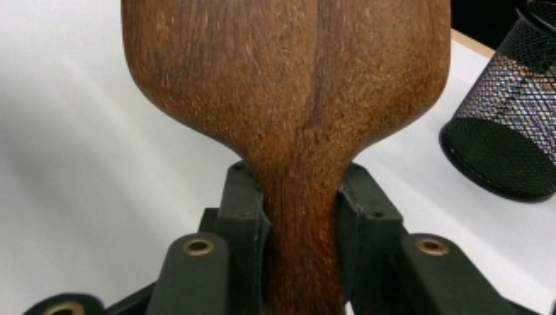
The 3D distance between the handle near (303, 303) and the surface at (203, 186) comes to 5.2 inches.
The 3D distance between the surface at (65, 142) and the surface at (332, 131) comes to 6.9 inches.
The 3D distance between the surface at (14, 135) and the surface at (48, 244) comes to 3.1 inches.
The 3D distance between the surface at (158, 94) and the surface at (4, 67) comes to 8.6 inches.
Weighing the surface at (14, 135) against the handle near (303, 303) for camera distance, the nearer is the handle near (303, 303).
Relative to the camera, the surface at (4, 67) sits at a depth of 9.2 inches.
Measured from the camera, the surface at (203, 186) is 7.8 inches away.
